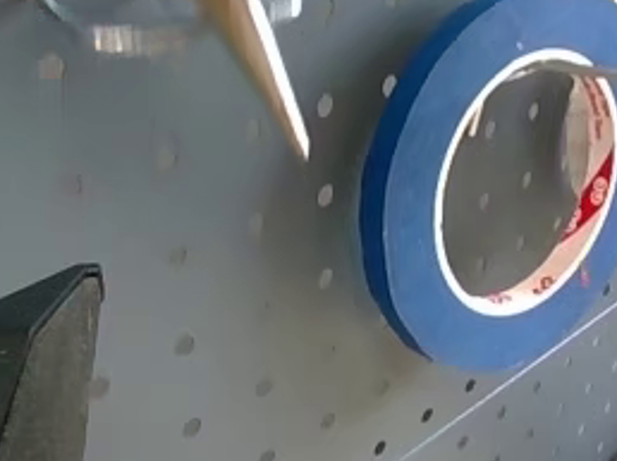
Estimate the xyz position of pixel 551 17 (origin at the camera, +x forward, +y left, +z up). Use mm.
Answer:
(285, -73, 64)

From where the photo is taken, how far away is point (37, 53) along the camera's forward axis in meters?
0.189

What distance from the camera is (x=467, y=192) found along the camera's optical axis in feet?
1.044

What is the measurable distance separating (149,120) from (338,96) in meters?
0.062

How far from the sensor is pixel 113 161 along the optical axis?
210 millimetres

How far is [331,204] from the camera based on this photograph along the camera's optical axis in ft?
0.877

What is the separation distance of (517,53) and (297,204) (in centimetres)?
8.2

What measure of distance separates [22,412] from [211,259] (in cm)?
14.5

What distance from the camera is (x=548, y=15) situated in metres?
0.283

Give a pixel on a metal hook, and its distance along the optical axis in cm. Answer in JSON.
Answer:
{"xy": [137, 39], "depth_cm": 20.5}

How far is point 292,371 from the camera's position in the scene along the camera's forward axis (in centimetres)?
27.6

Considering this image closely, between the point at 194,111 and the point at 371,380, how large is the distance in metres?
0.127

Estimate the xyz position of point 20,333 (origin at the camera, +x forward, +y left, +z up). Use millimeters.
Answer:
(103, 31, -11)

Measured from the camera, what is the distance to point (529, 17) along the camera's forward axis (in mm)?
278

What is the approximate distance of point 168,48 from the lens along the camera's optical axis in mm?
212

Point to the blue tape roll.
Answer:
(498, 163)
